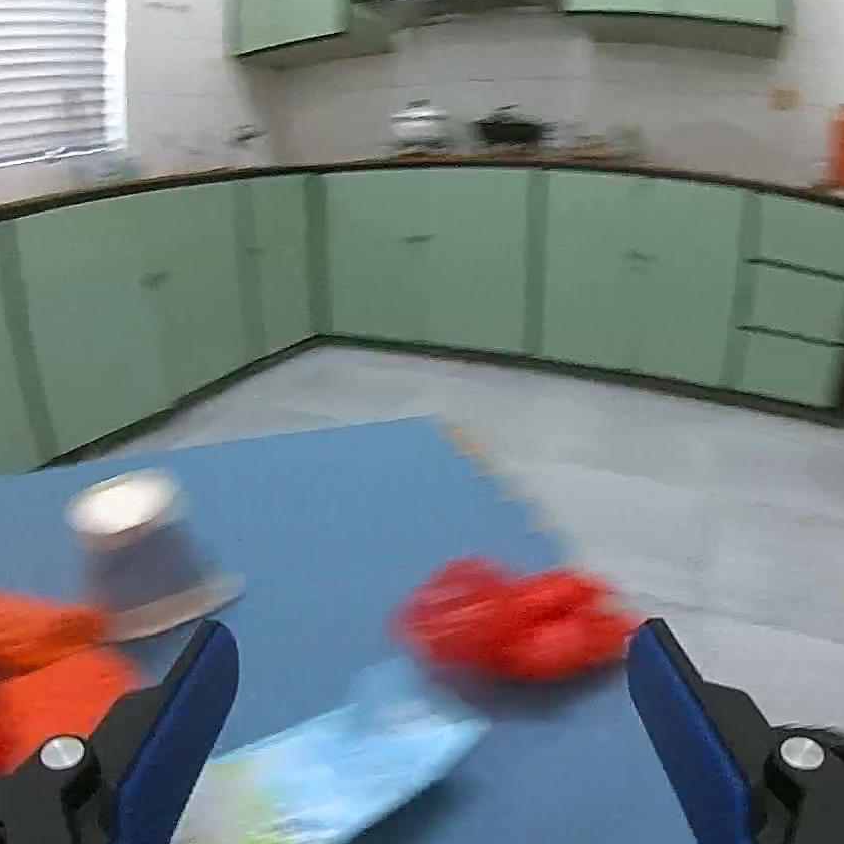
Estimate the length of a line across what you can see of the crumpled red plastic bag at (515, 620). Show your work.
Real span ≈ 4.3 cm
Opposite edges: (508, 681), (521, 575)
Apparent span = sqrt((521 - 508)^2 + (681 - 575)^2) = 107 px
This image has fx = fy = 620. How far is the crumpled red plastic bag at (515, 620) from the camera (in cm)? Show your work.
Distance from the camera = focal length * real span / apparent span = 620 * 4.3 / 107 = 24.9 cm
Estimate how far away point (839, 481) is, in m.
1.489
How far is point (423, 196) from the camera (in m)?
2.110
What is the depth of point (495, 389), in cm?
208.1
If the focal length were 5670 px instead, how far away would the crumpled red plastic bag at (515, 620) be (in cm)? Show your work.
Distance from the camera = focal length * real span / apparent span = 5670 * 4.3 / 107 = 227.9 cm
